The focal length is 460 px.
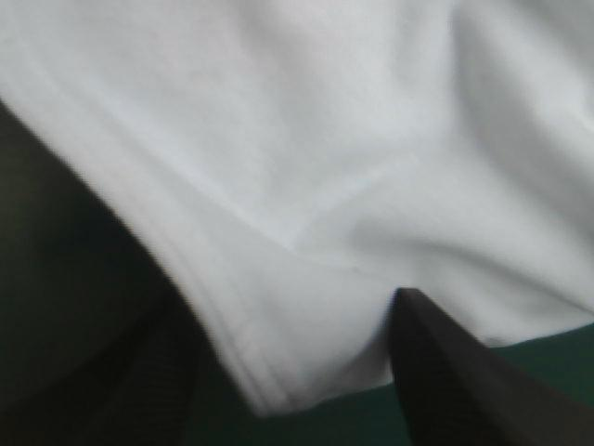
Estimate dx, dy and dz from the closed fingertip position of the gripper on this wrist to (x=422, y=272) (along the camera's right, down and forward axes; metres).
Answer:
(0.032, -0.012, 0.001)

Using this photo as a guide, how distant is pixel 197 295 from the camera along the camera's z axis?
0.310 ft

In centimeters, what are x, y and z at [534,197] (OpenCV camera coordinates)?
(6.3, -0.1, 12.1)

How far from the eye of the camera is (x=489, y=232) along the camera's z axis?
118mm

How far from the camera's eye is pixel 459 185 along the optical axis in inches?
4.56

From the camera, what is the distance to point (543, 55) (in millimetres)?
114

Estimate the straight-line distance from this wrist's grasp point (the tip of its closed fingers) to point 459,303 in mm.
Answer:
44

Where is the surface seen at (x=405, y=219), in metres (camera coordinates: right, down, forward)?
(0.027, 0.005, 0.112)

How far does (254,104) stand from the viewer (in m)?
0.101

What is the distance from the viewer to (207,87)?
0.321ft

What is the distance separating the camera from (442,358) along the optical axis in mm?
85

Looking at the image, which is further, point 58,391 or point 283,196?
point 283,196

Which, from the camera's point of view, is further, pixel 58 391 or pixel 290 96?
pixel 290 96

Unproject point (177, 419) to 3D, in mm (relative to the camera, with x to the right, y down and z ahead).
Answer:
(-26, 49, 103)

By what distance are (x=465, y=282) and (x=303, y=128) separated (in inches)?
2.46

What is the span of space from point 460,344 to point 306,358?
1.41 inches

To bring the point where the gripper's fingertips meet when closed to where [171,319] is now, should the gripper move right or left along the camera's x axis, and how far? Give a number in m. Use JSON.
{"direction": "left", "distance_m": 0.028}

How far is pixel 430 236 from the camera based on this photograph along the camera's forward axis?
115mm

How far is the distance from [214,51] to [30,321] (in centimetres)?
8.0

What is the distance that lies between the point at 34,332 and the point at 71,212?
0.118 feet

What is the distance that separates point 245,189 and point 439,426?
6.1 centimetres

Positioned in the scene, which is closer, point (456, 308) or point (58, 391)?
point (58, 391)

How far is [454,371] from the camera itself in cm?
7.9
